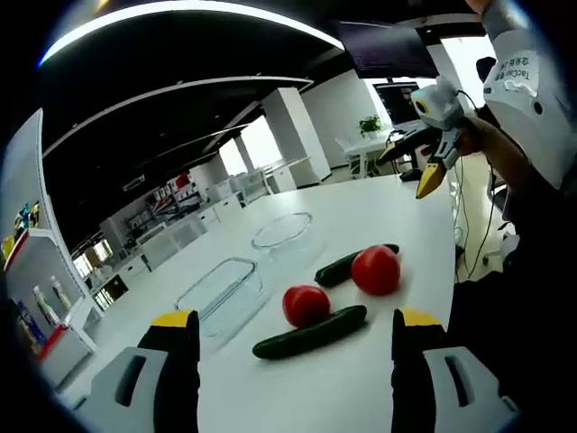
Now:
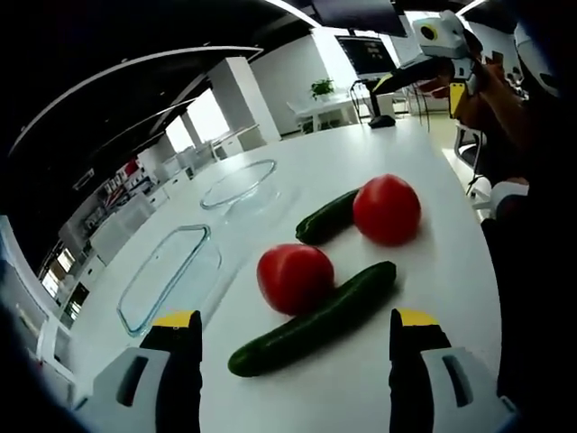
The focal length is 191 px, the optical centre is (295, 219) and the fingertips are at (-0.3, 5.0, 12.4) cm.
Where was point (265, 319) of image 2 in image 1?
[282, 329]
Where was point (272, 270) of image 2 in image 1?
[291, 299]
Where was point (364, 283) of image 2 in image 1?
[343, 316]
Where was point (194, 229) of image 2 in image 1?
[245, 262]
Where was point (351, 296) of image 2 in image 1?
[332, 321]
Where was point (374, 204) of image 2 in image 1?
[365, 266]
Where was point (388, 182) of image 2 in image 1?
[378, 252]
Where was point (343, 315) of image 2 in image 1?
[325, 331]
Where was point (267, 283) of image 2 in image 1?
[286, 306]
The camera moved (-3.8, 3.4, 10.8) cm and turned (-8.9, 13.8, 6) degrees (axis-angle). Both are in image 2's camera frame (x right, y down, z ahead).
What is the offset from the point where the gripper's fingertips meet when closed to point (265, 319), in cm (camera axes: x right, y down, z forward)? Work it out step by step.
Match in image 1: (282, 329)
Lens distortion: too large to triangulate
Estimated depth ≈ 17.6 cm
Right of the camera ≈ -3.1 cm
Down from the camera ≈ 10.3 cm
From the fingertips = (right, down, depth) − fingertips = (-3.1, 10.3, 17.6) − (-0.3, 5.0, 12.4) = (-2.8, 5.3, 5.2) cm
Between the fingers? no
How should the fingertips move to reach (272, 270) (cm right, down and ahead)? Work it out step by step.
Match in image 1: (291, 299)
Lens distortion: too large to triangulate
Estimated depth ≈ 15.1 cm
Right of the camera = (x − centre x) × depth / focal length = (272 − 295) × 15.1 / 191 = -1.8 cm
Down from the camera = (y − centre y) × depth / focal length = (270 − 219) × 15.1 / 191 = 4.0 cm
From the fingertips = (right, down, depth) − fingertips = (-1.8, 4.0, 15.1) − (-0.3, 5.0, 12.4) = (-1.5, -1.0, 2.7) cm
Between the fingers? no
